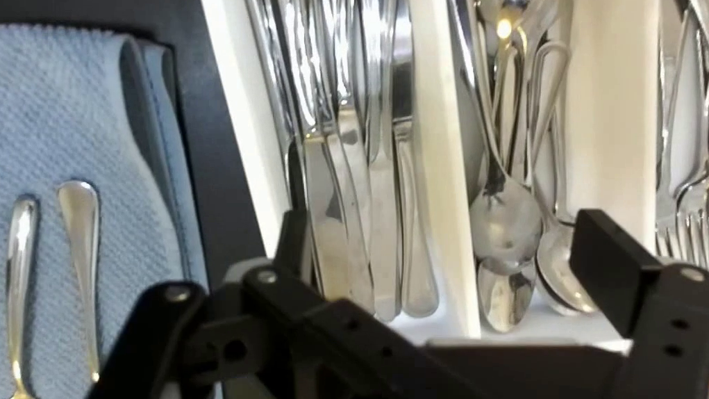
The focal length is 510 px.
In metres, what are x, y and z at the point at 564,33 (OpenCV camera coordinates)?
(0.107, -0.085, 0.258)

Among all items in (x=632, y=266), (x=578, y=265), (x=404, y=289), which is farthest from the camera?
(x=404, y=289)

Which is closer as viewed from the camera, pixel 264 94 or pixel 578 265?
pixel 578 265

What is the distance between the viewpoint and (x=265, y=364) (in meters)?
0.12

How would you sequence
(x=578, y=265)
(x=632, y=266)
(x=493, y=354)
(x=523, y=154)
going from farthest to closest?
(x=523, y=154) > (x=578, y=265) > (x=632, y=266) > (x=493, y=354)

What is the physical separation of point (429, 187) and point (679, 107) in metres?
0.14

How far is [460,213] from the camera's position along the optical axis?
0.25 meters

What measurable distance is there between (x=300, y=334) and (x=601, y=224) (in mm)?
99

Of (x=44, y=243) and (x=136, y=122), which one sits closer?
(x=136, y=122)

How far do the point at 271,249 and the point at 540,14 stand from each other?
0.581ft

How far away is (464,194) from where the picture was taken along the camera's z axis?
0.25 m

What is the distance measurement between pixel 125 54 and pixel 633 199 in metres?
0.26

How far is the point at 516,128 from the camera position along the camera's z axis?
27.2cm

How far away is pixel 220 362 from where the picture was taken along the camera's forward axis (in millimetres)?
115

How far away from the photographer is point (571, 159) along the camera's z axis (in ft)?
0.93

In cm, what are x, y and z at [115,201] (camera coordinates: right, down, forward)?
(-12.7, 0.1, 27.1)

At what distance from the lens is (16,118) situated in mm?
254

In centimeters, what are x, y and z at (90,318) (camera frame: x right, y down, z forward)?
(-15.2, 6.8, 29.4)

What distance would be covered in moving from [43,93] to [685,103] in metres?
0.33

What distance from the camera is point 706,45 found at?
262 mm

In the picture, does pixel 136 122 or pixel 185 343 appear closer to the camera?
pixel 185 343

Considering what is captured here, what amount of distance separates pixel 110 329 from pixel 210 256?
7.3 centimetres

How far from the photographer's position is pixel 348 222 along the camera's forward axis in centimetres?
28.2
